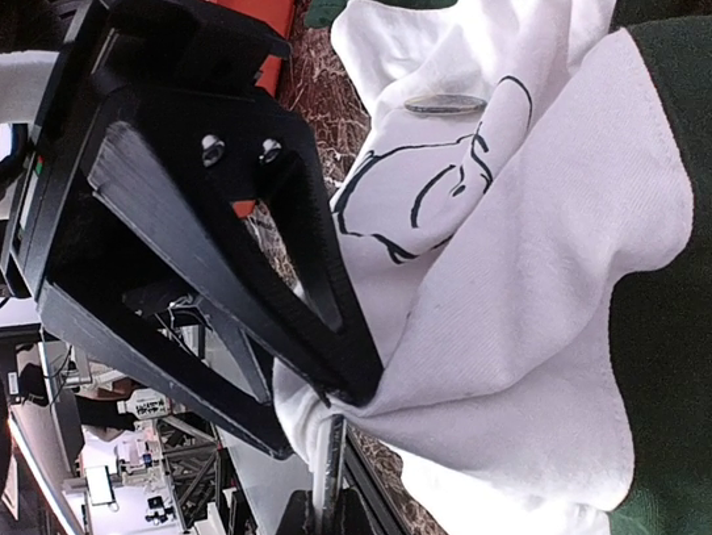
what is distance of the brooch at <334, 468> to the camera
A) 48 mm B) 82 mm C) 17 mm D) 29 mm
B
what is distance of the small grey disc at <444, 103> to the camera
A) 119 mm B) 29 mm C) 59 mm D) 240 mm
D
what is distance of point <175, 19> to the camera
A) 57 mm B) 87 mm
B
